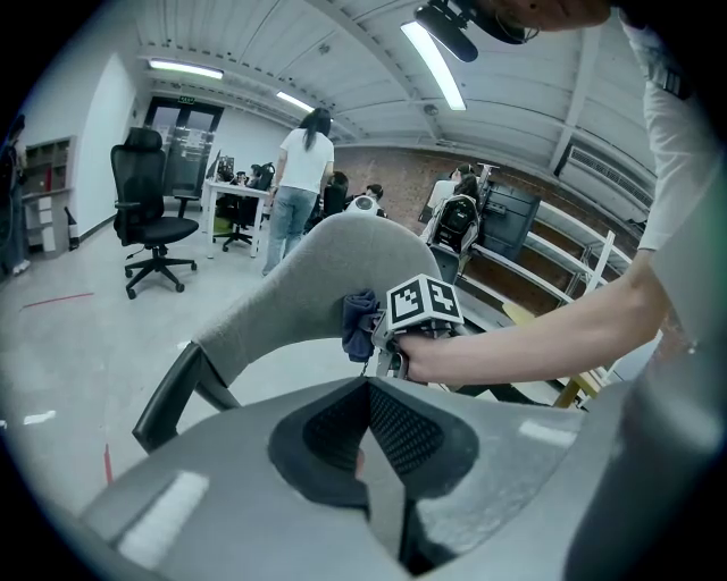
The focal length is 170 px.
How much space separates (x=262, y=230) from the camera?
9.379 feet

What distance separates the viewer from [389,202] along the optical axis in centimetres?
318.9

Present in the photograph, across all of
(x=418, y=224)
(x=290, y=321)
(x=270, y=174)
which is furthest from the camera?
(x=418, y=224)

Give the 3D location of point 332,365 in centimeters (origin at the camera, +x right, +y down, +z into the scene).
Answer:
(-18.8, 40.2, 91.2)

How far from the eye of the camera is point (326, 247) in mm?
295

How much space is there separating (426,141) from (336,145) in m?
2.597

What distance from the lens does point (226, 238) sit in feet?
6.357

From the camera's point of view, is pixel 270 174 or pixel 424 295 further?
pixel 270 174

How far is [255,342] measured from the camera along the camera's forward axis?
9.06 inches

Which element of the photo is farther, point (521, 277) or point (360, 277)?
point (521, 277)

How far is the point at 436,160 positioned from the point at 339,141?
295.9 cm

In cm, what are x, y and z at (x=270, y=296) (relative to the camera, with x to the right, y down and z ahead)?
(-14.3, 0.4, 24.0)

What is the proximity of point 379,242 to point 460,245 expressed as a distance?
3.715ft

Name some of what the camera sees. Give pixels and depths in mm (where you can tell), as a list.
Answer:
- cloth [360, 323]: 341 mm
- black office chair [153, 216]

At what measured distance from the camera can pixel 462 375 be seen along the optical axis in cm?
17.8

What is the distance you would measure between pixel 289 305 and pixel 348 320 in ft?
0.396

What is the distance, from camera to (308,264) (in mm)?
283

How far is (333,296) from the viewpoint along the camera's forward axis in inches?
12.91
